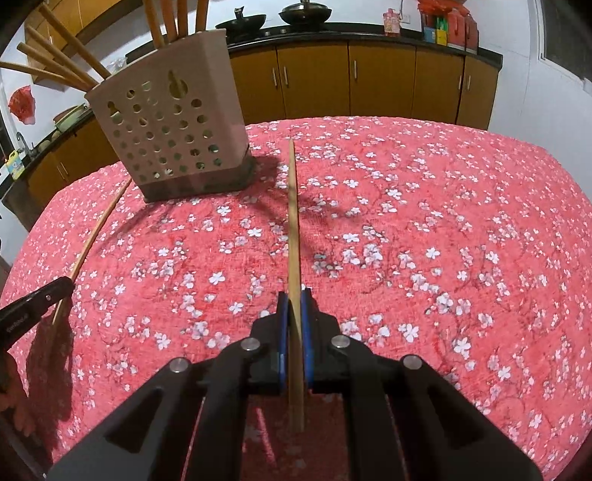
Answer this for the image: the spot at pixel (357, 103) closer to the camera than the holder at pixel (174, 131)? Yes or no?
No
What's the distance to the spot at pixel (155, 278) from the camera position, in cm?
Close to 14.9 centimeters.
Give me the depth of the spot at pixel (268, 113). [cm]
It's about 117.2 centimeters away.
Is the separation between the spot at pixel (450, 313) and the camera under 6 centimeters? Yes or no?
No
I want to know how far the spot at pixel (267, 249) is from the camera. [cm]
It's 15.6 centimeters away.
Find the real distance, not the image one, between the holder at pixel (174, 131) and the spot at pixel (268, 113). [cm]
119.7 centimeters or so.
